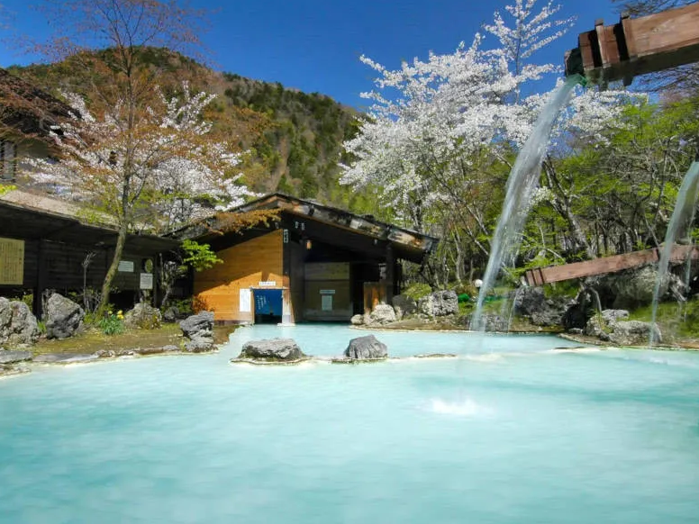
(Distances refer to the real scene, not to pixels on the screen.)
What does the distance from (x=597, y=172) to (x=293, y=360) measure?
12593 millimetres

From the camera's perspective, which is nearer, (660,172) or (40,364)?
(40,364)

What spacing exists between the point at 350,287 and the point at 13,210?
1276 centimetres

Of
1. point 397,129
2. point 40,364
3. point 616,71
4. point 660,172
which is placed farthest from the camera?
point 397,129

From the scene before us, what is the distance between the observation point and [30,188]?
14.5 metres

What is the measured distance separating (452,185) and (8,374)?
52.1ft

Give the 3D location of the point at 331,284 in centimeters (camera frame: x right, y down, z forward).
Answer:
(-79, 90, 2007)

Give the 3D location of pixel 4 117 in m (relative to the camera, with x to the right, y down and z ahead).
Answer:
(-9.42, -3.94, 12.52)

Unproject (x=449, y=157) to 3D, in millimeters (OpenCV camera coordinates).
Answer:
(3721, -3972, 18624)

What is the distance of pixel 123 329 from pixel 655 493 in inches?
431

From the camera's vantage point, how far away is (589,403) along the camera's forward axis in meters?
5.97

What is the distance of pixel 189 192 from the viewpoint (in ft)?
57.5

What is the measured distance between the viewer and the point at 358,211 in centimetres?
2846

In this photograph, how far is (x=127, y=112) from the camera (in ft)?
38.1

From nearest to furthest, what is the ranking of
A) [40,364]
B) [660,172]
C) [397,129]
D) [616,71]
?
[616,71] → [40,364] → [660,172] → [397,129]

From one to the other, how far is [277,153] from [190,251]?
35.9 metres

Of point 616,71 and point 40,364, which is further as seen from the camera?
point 40,364

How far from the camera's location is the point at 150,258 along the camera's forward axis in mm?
15530

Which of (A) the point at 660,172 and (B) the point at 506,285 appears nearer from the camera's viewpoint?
(A) the point at 660,172

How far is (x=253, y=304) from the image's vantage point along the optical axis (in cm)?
1832

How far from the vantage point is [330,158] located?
5343 centimetres

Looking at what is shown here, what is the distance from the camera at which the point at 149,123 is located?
38.1 feet

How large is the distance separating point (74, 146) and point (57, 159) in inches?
40.1
